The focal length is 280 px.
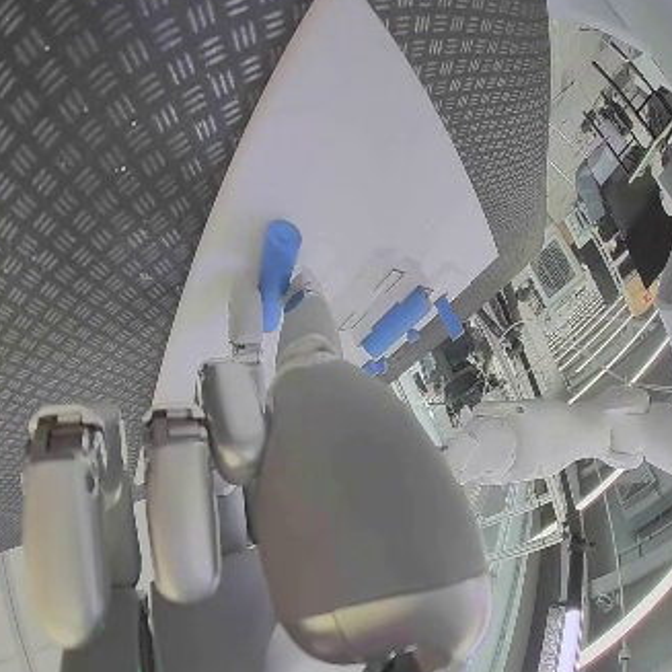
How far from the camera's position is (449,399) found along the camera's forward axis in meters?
1.85

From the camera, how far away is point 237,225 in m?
0.10

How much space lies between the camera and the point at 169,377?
146 mm

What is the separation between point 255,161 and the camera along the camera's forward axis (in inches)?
3.33

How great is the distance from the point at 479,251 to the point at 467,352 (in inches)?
67.49

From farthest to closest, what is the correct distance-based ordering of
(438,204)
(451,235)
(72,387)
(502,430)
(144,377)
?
1. (502,430)
2. (451,235)
3. (438,204)
4. (144,377)
5. (72,387)

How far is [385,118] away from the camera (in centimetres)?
9.9

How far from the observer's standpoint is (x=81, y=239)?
0.206ft

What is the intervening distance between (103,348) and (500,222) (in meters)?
0.35

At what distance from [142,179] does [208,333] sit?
0.270ft

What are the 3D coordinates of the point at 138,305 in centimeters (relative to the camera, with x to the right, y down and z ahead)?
(-8.3, -1.3, 9.8)

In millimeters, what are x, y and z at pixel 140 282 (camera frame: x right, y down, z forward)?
(-77, -19, 92)

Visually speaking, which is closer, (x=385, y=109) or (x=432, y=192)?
(x=385, y=109)

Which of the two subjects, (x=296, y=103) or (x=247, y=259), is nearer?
(x=296, y=103)

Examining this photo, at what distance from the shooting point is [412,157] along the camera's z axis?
123 millimetres

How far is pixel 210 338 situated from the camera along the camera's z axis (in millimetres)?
142

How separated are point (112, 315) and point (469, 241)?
282 mm

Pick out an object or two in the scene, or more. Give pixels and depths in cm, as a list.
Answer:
- small blue plastic peg (278, 270): 11.3 cm
